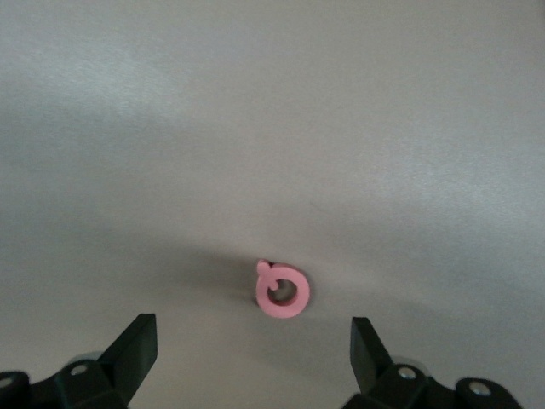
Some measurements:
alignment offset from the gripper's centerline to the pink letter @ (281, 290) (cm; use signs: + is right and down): [1.4, -0.9]
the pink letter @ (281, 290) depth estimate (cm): 20.2
